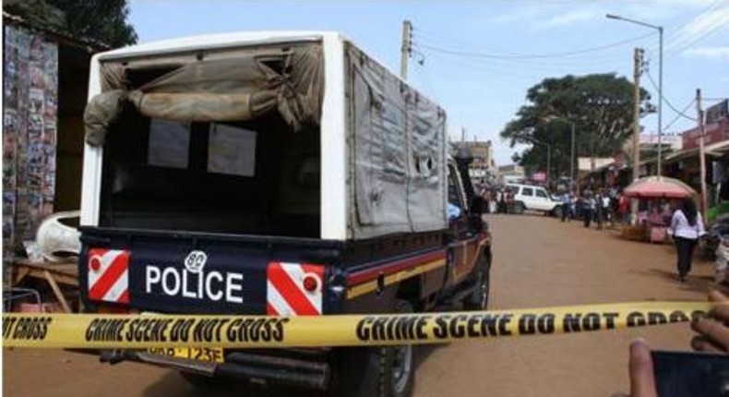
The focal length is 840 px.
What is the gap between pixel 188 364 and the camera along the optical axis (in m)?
4.96

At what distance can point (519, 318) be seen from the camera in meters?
2.83

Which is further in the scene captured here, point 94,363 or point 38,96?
point 38,96

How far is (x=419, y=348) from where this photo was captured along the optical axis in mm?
7945

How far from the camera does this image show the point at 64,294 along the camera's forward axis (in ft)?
28.7

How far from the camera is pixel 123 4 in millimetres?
21297

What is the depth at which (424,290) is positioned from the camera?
650 centimetres

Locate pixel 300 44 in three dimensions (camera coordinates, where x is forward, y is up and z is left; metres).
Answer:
(5.02, 0.92, 0.38)

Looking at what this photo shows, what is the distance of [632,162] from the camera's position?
44.1m

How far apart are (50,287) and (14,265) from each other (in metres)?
0.46

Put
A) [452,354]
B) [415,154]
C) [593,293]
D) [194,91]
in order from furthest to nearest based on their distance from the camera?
[593,293] > [452,354] > [415,154] > [194,91]

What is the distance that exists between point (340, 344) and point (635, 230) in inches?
1050

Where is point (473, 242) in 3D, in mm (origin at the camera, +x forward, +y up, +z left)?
(8969, -469, -1170)

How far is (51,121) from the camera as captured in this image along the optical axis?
9328mm

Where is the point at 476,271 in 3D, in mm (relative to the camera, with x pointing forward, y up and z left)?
(9383, -821, -1255)

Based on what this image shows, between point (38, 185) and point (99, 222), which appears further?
point (38, 185)

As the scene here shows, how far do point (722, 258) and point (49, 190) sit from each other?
35.8 ft

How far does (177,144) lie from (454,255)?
2797mm

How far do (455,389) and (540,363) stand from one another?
1.35 metres

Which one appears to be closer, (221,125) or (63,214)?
(221,125)

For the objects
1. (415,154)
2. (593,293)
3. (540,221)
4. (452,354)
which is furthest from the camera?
(540,221)

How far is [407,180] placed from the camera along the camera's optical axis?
20.9 feet

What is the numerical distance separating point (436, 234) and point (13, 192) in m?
4.67
